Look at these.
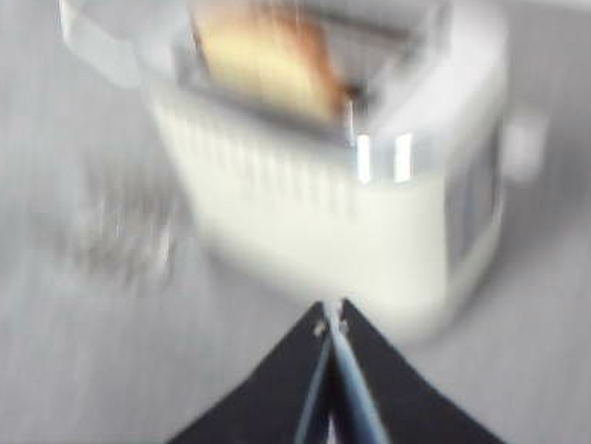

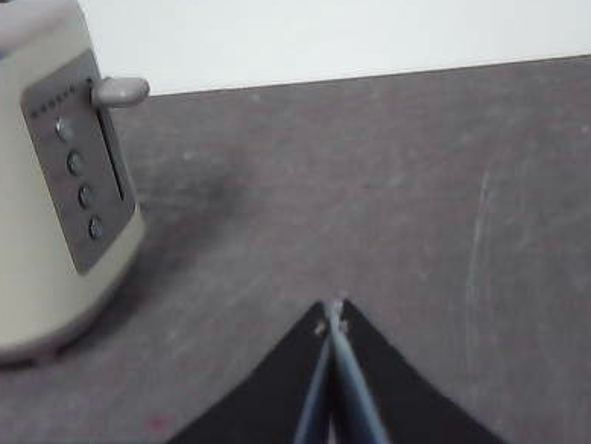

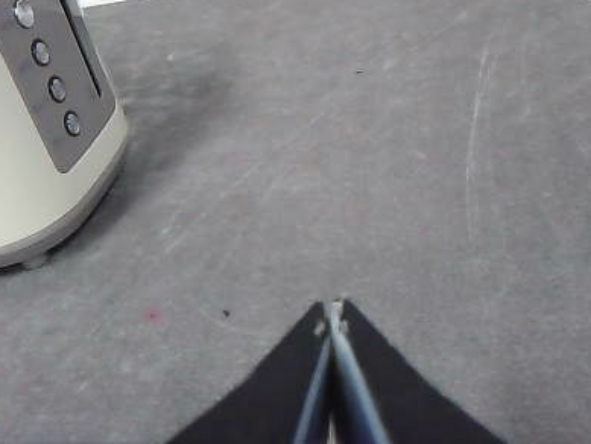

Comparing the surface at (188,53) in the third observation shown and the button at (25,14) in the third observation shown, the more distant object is the surface at (188,53) in the third observation shown.
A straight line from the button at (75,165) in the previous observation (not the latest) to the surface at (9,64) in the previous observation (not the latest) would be 6.7 centimetres long.
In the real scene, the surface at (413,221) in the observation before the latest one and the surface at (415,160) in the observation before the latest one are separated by 10.0 centimetres, point to point.
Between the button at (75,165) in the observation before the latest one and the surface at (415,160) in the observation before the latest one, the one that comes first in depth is the button at (75,165) in the observation before the latest one.
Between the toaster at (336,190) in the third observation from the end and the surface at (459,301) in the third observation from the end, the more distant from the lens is the surface at (459,301) in the third observation from the end.
